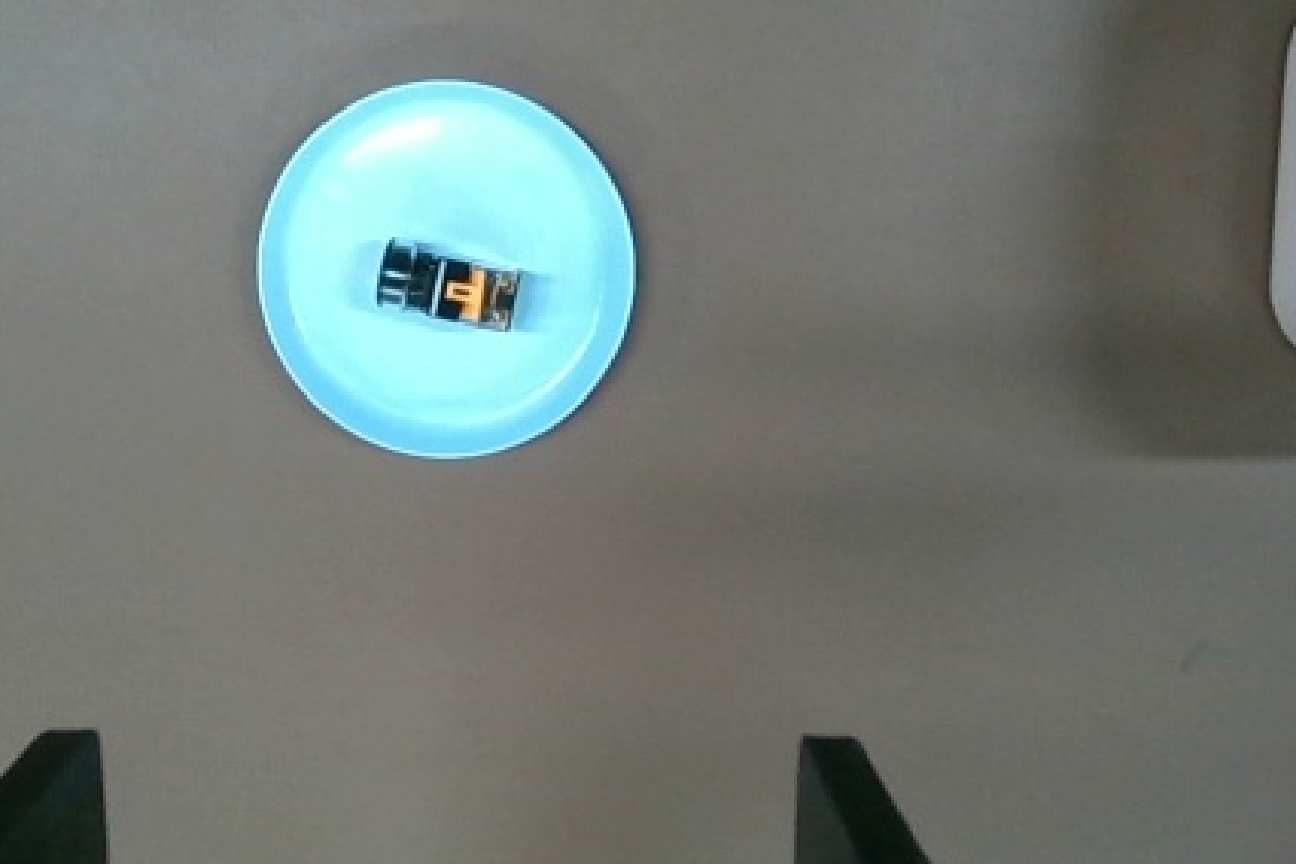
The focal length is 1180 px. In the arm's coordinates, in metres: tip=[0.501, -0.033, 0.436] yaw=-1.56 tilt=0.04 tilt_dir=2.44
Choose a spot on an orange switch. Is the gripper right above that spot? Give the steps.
Orange switch: pixel (448, 287)
Going straight down, the gripper lands at: (525, 379)
Error right in the image ≈ -0.034 m
Error up in the image ≈ 0.049 m
Image right, in the arm's axes = (cos(yaw), sin(yaw)) = (cos(-1.56), sin(-1.56)) = (0.011, -1.000)
Image up, in the arm's axes = (-sin(yaw), cos(yaw)) = (1.000, 0.011)
Move = error right × image right + error up × image up = -0.034 × (0.011, -1.000) + 0.049 × (1.000, 0.011) = (0.049, 0.035) m
Target = tip + move = (0.501, -0.033) + (0.049, 0.035) = (0.550, 0.002) m
Distance to move = √(0.049² + 0.035²) = 0.060 m
Lined up (within 0.02 m)? 0.060 ≥ 0.02, so no
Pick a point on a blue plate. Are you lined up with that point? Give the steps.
Blue plate: pixel (378, 390)
Going straight down, the gripper lands at: (525, 379)
Error right in the image ≈ -0.075 m
Error up in the image ≈ -0.005 m
Image right, in the arm's axes = (cos(yaw), sin(yaw)) = (cos(-1.56), sin(-1.56)) = (0.011, -1.000)
Image up, in the arm's axes = (-sin(yaw), cos(yaw)) = (1.000, 0.011)
Move = error right × image right + error up × image up = -0.075 × (0.011, -1.000) + (-0.005) × (1.000, 0.011) = (-0.006, 0.075) m
Target = tip + move = (0.501, -0.033) + (-0.006, 0.075) = (0.495, 0.042) m
Distance to move = √((-0.006)² + 0.075²) = 0.075 m
Lined up (within 0.02 m)? 0.075 ≥ 0.02, so no
